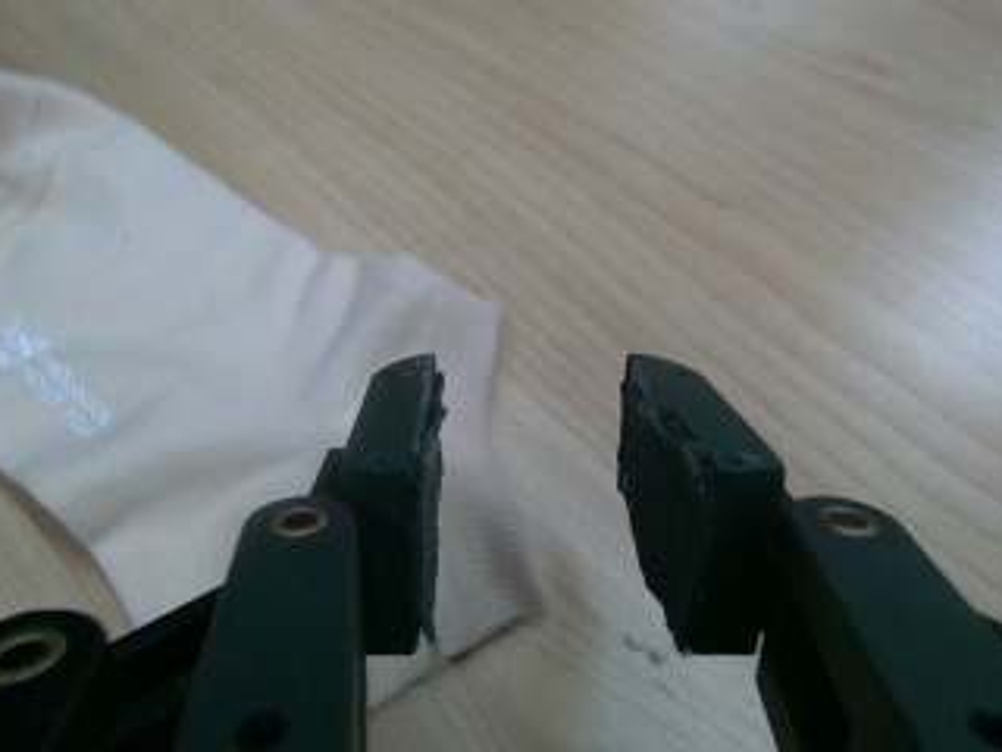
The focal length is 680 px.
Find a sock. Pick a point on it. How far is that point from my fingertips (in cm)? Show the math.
Where the fingertips would meet: at (531, 415), depth ~ 11.2 cm
Sock: at (114, 377), depth ~ 14.3 cm
Ahead = object depth - fingertip depth = 14.3 - 11.2 = 3.1 cm
Right of the fingertips ~ -8.6 cm
Down from the fingertips ~ -0.6 cm
Straight-line distance = sqrt(ahead**2 + right**2 + down**2) = sqrt(3.1**2 + (-8.6)**2 + (-0.6)**2) = 9.2 cm
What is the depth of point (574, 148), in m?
0.19
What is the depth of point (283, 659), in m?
0.05
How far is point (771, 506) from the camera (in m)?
0.07
